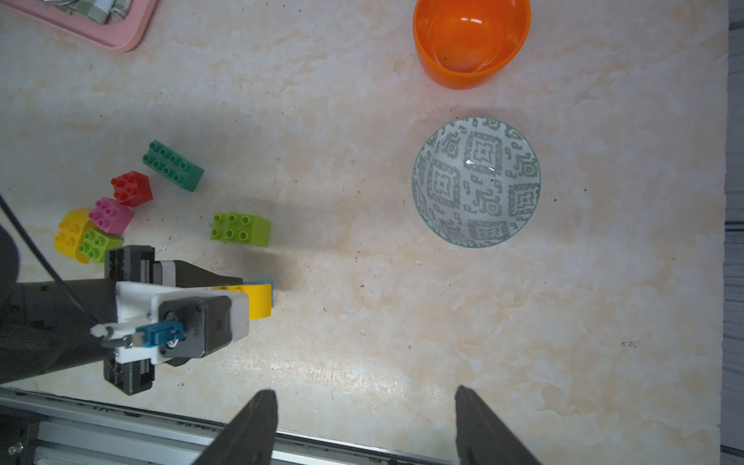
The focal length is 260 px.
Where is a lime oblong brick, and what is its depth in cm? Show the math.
Position in the image: (240, 229)
Opposite edges: (211, 224), (269, 232)
Apparent size = √((269 − 211)² + (232 − 224)²) = 59 px
Real size ≈ 6.7 cm
Distance = focal length × real size / apparent size = 260 × 6.7 / 59 = 29.5 cm
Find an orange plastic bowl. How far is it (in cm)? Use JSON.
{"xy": [471, 40], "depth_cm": 28.3}
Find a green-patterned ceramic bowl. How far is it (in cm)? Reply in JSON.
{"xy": [474, 180], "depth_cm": 27.7}
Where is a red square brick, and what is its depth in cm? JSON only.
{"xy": [132, 188], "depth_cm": 31.7}
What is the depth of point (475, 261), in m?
0.288
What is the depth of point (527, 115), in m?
0.288
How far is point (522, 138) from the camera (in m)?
0.236
